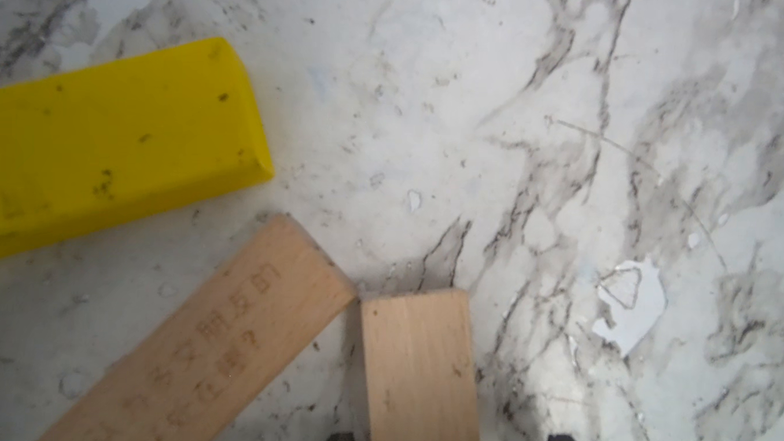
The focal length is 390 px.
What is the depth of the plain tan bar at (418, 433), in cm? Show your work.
Actual span ≈ 2.3 cm
Endpoints: (371, 437), (478, 429)
Span in pixels = √((478 − 371)² + (437 − 429)²) = 107 px
Distance from the camera = focal length × actual span / span in pixels = 390 × 2.3 / 107 = 8.4 cm
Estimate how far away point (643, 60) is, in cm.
11.5
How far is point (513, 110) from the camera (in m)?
0.108
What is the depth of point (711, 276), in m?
0.113
